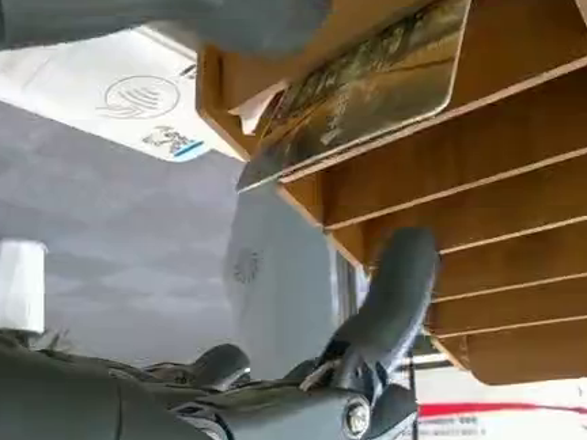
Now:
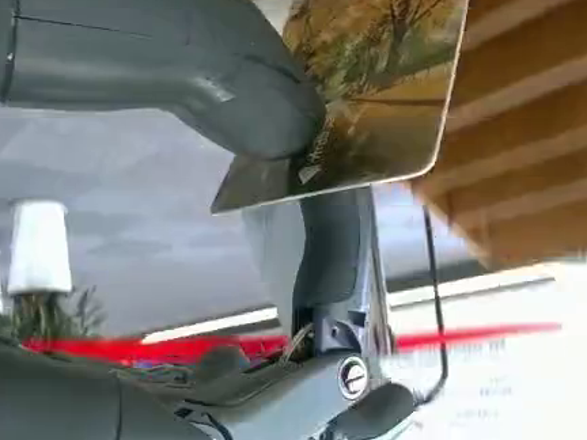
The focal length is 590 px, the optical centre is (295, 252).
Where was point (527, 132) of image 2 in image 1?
[507, 264]
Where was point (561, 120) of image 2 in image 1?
[538, 257]
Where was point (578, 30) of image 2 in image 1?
[556, 186]
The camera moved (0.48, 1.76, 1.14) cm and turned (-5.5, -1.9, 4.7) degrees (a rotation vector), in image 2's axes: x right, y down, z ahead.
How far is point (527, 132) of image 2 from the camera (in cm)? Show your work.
In image 1: (507, 264)
Lens distortion: small
With the camera's turn undone = (507, 264) rotated by (5.5, 1.9, -4.7) degrees = (528, 189)
Parallax in y = 189 - 132 = 57 px
Pixels from centre = 189 - 252 = -63 px
Depth = (focal length * move down - pixels from centre * move ahead) / parallax = (590 * 1.76 - (-63) * 1.14) / 57 = (1038.4 - (-71.82)) / 57 = 1110.22 / 57 = 19.5 cm
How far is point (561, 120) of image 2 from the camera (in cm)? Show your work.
In image 1: (538, 257)
Lens distortion: small
With the camera's turn undone = (538, 257) rotated by (5.5, 1.9, -4.7) degrees = (560, 179)
Parallax in y = 179 - 120 = 59 px
Pixels from centre = 179 - 252 = -73 px
Depth = (focal length * move down - pixels from centre * move ahead) / parallax = (590 * 1.76 - (-73) * 1.14) / 59 = (1038.4 - (-83.22)) / 59 = 1121.62 / 59 = 19.0 cm
